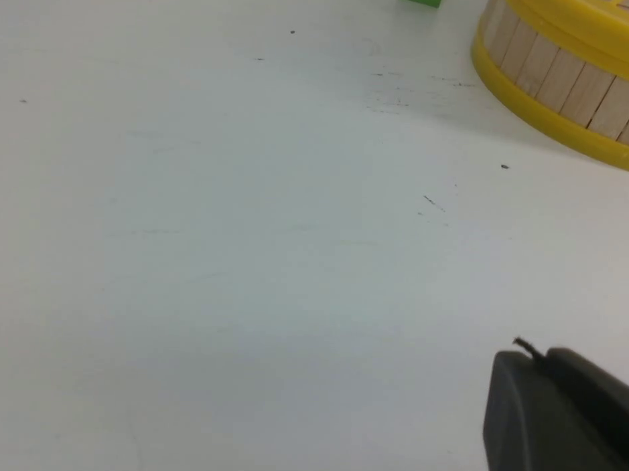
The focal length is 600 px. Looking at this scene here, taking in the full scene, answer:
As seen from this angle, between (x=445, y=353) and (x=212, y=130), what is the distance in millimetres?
176

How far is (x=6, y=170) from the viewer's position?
11.39 inches

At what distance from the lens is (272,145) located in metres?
0.337

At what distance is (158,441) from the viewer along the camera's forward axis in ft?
0.678

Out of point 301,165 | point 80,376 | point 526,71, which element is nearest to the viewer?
point 80,376

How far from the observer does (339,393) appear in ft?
0.760

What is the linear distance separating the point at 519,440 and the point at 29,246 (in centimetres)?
22.6

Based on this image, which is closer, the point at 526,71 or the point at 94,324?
the point at 94,324

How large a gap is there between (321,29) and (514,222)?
213 millimetres

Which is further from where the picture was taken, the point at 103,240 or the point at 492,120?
the point at 492,120

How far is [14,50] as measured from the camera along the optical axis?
36.3cm

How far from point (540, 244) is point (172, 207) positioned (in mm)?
186

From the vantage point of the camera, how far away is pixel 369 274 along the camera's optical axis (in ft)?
0.913

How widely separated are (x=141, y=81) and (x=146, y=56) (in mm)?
29

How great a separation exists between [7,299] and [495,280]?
21.3 centimetres

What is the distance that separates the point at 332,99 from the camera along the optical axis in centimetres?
38.1

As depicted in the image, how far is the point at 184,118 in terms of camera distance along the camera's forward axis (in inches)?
13.48

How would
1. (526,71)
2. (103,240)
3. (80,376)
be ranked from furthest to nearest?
1. (526,71)
2. (103,240)
3. (80,376)

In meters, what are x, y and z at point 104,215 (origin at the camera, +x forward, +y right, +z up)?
(0.279, -0.097, 0.009)

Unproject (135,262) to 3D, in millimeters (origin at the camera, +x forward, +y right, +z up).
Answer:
(261, -78, -12)

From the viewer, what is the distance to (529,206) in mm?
334

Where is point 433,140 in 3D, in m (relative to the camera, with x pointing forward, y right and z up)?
(0.365, 0.071, 0.057)

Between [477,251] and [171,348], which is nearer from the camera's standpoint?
[171,348]
